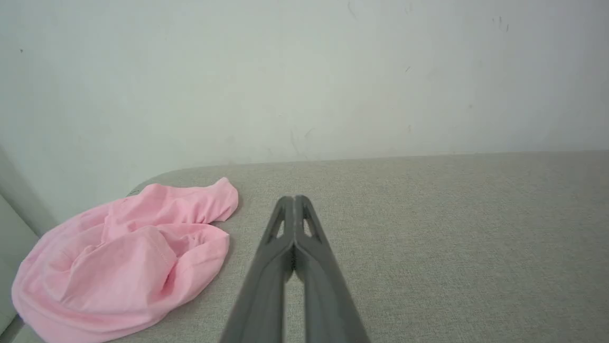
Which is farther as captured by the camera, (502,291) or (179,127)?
(179,127)

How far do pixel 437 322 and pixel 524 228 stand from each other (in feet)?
0.552

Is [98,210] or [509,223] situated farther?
[98,210]

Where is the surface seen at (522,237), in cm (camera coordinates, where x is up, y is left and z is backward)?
(-7.1, -23.4, -27.7)

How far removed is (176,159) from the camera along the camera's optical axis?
625 mm

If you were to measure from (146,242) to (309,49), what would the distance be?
41.4 cm

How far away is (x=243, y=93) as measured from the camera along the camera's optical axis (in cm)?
53.4

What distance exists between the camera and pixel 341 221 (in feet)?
1.027

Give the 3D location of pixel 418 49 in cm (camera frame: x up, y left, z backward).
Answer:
(23.2, -21.6, -48.6)

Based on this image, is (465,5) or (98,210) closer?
(98,210)

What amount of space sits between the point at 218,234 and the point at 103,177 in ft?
1.787

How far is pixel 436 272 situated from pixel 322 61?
0.407 m

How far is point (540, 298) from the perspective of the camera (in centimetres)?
22.1

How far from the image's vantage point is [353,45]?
48.2 centimetres

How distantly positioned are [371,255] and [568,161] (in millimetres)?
415

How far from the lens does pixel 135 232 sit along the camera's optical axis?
0.248 m

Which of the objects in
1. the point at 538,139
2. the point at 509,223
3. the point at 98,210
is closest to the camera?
the point at 509,223

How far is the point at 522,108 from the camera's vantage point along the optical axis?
1.830ft

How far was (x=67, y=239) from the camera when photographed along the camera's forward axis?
0.859 ft

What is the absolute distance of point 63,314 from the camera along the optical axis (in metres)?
0.221

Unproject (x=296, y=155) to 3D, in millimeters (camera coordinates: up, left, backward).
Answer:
(39, 21, -621)

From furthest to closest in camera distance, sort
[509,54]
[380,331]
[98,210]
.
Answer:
[509,54] → [98,210] → [380,331]

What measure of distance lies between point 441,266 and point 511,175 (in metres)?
0.238
